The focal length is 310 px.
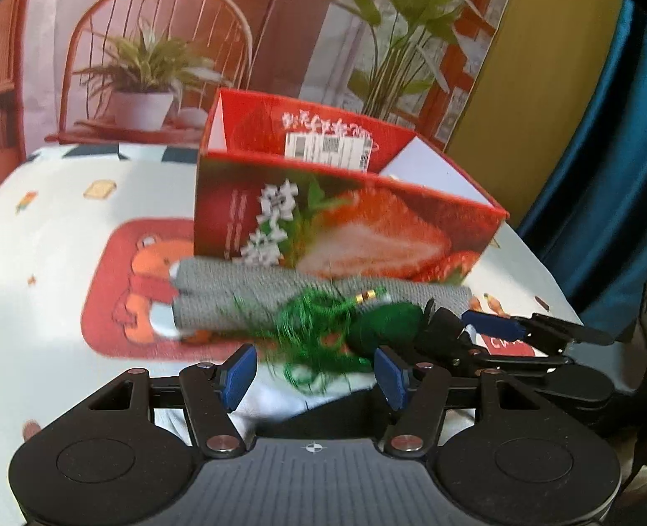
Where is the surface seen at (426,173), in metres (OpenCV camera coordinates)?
(0.145, -0.126, 0.412)

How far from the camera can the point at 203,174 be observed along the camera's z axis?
19.9 centimetres

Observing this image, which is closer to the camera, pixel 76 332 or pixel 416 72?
pixel 76 332

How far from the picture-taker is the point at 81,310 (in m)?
0.205

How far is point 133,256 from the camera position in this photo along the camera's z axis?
0.885ft

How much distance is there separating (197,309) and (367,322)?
0.431ft

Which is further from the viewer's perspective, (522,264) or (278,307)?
(522,264)

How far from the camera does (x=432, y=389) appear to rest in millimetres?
82

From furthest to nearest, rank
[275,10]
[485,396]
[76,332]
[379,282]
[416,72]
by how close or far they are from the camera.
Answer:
[416,72]
[275,10]
[379,282]
[76,332]
[485,396]

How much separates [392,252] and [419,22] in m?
0.568

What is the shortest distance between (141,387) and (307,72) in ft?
2.115

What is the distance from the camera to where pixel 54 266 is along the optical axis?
0.730 feet

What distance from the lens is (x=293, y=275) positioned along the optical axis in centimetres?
26.6

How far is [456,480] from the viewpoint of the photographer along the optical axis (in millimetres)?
44

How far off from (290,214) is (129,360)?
16.8 centimetres

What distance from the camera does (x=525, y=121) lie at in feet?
1.995

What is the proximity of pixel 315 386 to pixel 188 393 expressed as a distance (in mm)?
167

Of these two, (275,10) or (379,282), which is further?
(275,10)

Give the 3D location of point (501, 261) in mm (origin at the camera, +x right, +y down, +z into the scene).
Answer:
(322, -6, 502)

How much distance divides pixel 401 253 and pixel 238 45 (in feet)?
1.683

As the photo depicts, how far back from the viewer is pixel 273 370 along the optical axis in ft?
0.757

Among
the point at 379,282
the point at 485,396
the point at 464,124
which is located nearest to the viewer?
the point at 485,396

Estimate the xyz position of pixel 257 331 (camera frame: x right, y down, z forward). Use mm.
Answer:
(-52, 54, 239)
